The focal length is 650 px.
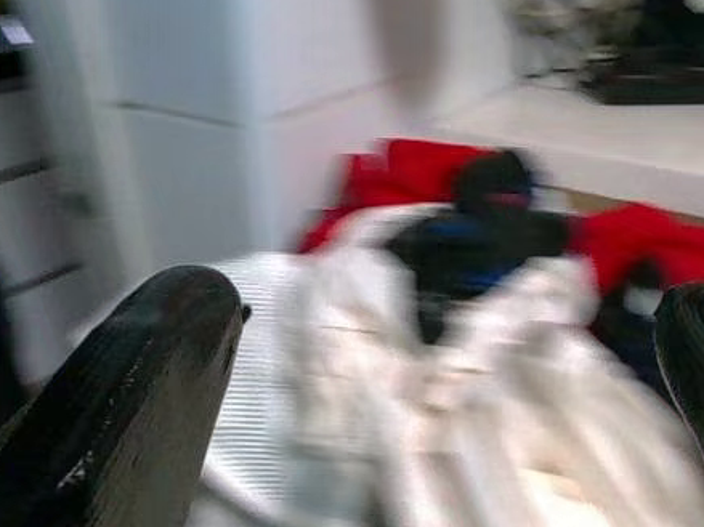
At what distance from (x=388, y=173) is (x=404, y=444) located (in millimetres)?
174

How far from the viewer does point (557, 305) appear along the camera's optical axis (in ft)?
0.903

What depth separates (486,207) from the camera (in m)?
0.298

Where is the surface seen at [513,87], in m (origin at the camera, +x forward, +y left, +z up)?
(0.633, -0.162, 0.176)

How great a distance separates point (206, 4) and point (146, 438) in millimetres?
322

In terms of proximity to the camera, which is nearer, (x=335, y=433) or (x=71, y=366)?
(x=71, y=366)

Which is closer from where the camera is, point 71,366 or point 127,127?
point 71,366

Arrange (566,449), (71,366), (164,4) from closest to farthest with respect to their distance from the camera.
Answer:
(71,366), (566,449), (164,4)

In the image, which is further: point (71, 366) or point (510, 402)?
point (510, 402)

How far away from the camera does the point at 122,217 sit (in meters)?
0.450

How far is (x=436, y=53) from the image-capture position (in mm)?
493

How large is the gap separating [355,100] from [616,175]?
0.615ft

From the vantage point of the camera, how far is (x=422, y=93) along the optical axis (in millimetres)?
487

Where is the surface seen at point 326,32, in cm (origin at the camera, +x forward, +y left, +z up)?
(38.1, 1.5, 13.6)

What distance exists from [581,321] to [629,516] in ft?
0.287

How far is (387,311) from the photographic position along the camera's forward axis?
269 millimetres

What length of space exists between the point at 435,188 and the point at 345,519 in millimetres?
174

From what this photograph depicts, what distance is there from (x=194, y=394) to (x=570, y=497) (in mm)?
175

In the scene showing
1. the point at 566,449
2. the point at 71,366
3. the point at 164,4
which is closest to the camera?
the point at 71,366

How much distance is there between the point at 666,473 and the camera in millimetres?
217

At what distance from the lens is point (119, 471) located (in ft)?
0.217

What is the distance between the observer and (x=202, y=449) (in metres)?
0.091

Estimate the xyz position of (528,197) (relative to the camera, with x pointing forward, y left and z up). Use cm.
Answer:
(30.9, -8.6, 3.2)
